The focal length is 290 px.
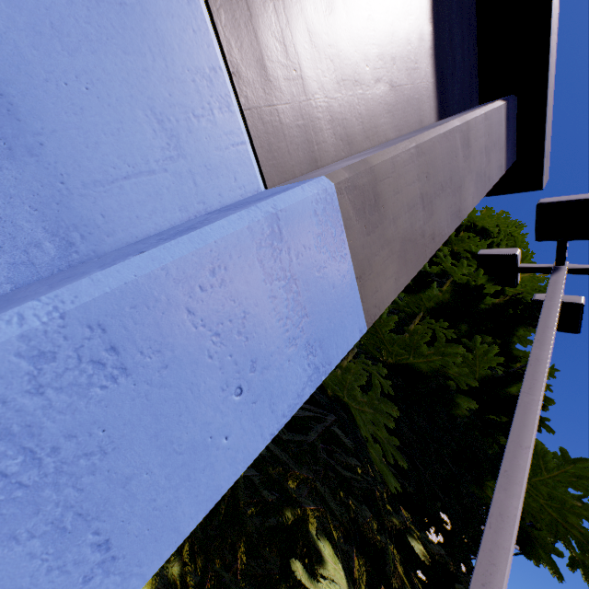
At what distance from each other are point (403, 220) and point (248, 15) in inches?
59.5

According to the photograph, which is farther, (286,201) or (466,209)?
(466,209)

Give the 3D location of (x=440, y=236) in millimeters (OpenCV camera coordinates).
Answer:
(1304, -522, 2633)

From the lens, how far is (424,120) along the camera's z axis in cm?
336

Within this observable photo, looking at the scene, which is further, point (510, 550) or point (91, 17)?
point (510, 550)

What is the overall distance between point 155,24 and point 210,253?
1122mm

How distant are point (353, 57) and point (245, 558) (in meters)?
4.92

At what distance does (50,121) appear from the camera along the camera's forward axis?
107 centimetres

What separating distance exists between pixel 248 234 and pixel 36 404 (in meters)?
0.80

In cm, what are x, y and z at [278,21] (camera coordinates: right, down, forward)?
(-10, -164, 177)

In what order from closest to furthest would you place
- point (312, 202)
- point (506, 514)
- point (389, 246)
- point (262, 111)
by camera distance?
1. point (312, 202)
2. point (262, 111)
3. point (389, 246)
4. point (506, 514)

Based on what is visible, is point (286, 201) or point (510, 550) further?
point (510, 550)

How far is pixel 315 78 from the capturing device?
6.68 ft

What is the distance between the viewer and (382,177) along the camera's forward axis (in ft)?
5.98

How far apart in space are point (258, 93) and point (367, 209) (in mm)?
926

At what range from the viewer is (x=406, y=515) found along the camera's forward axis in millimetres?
3768

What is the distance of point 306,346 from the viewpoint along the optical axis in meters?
1.45

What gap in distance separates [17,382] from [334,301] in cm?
125

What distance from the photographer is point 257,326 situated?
1210 millimetres

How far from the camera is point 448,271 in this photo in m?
7.38

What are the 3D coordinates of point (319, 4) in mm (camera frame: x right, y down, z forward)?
(172, -1978, 2006)

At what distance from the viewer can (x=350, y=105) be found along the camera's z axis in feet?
7.69

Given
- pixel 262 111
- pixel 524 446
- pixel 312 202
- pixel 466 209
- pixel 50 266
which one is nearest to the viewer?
pixel 50 266
